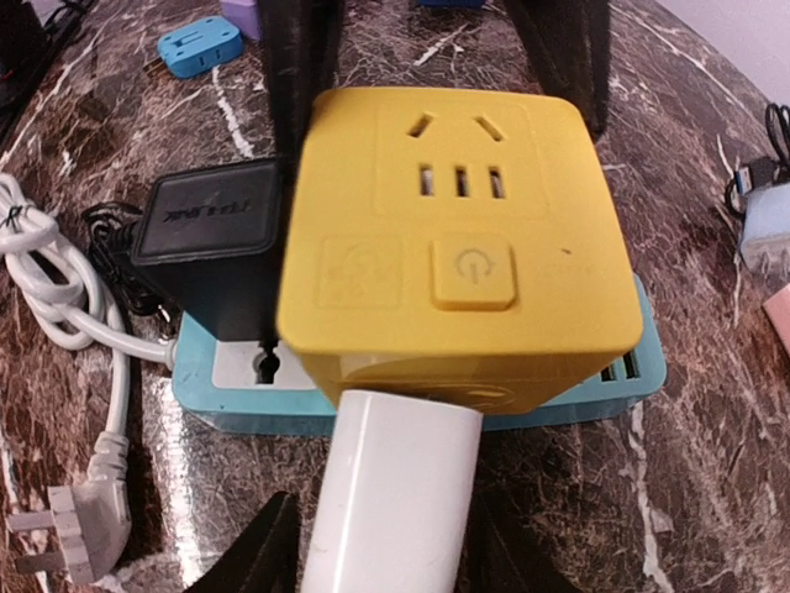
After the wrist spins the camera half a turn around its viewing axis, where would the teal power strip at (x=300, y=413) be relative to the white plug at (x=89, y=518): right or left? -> Left
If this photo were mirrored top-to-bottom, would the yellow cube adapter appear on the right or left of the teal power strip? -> Right
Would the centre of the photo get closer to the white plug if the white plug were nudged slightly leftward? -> No
